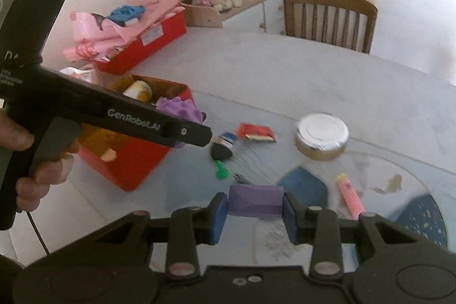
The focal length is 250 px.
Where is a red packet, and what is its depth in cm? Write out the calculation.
Position in the image: (257, 133)
Endpoints: (236, 130), (274, 135)
Apparent size = √((274 − 236)² + (135 − 130)²) = 38 px
Actual size ≈ 5.8 cm
Depth = focal length × actual size ÷ apparent size = 250 × 5.8 ÷ 38 = 38.2 cm
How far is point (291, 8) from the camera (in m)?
1.075
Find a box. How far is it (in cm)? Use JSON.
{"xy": [128, 166], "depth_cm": 29.9}
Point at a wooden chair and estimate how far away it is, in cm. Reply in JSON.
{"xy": [330, 18], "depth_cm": 105.3}
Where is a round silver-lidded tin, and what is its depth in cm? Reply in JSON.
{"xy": [322, 135], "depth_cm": 33.3}
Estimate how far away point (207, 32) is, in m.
0.714
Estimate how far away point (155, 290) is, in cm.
4.6
